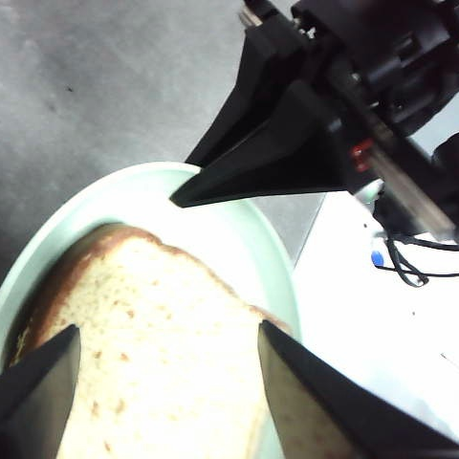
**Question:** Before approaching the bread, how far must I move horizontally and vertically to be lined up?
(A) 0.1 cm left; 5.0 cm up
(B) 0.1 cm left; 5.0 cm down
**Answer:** (B)

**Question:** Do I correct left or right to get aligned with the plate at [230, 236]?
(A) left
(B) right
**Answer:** (B)

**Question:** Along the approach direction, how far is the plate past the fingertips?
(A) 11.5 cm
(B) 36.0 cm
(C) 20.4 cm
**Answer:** (A)

